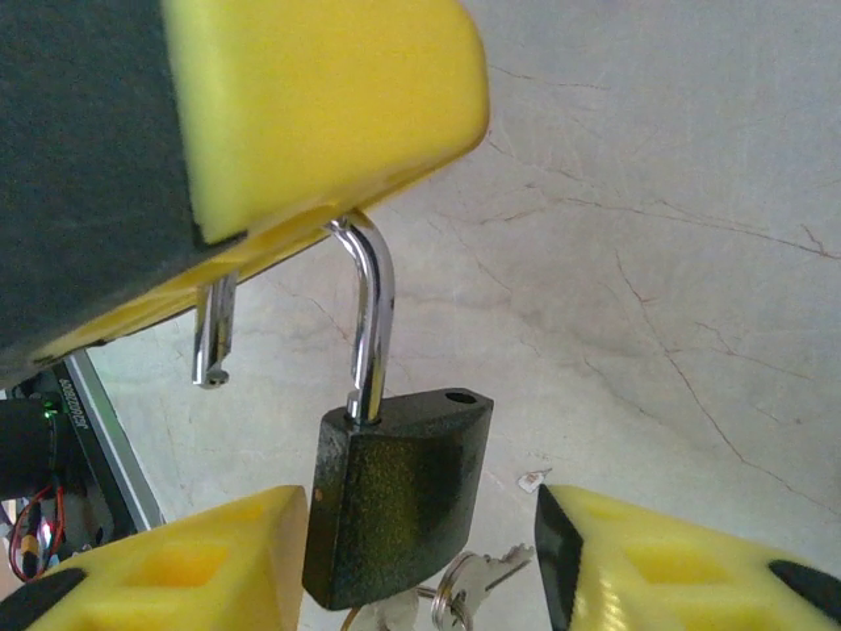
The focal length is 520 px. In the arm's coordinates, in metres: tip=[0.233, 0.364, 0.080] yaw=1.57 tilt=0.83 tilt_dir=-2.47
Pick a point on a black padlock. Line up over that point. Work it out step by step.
Black padlock: pixel (396, 493)
Spot straight below the gripper: (422, 512)
Gap right in the picture ≈ 0.003 m
Gap up in the picture ≈ 0.006 m
Picture right, in the arm's axes = (cos(yaw), sin(yaw)) = (cos(1.57), sin(1.57)) = (0.001, 1.000)
Picture up, in the arm's axes = (-sin(yaw), cos(yaw)) = (-1.000, 0.001)
Move = gap right × picture right + gap up × picture up = 0.003 × (0.001, 1.000) + 0.006 × (-1.000, 0.001) = (-0.006, 0.003) m
New position = tip + move = (0.233, 0.364) + (-0.006, 0.003) = (0.227, 0.367) m
Length of the move = √((-0.006)² + 0.003²) = 0.007 m
Lined up before the move (within 0.02 m)? 0.007 < 0.02, so yes
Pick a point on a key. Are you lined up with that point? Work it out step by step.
Key: pixel (506, 569)
Spot straight below the gripper: (422, 512)
Gap right in the picture ≈ 0.002 m
Gap up in the picture ≈ -0.017 m
Picture right, in the arm's axes = (cos(yaw), sin(yaw)) = (cos(1.57), sin(1.57)) = (0.001, 1.000)
Picture up, in the arm's axes = (-sin(yaw), cos(yaw)) = (-1.000, 0.001)
Move = gap right × picture right + gap up × picture up = 0.002 × (0.001, 1.000) + (-0.017) × (-1.000, 0.001) = (0.017, 0.002) m
New position = tip + move = (0.233, 0.364) + (0.017, 0.002) = (0.250, 0.366) m
Length of the move = √(0.017² + 0.002²) = 0.017 m
Lined up (within 0.02 m)? 0.017 < 0.02, so yes
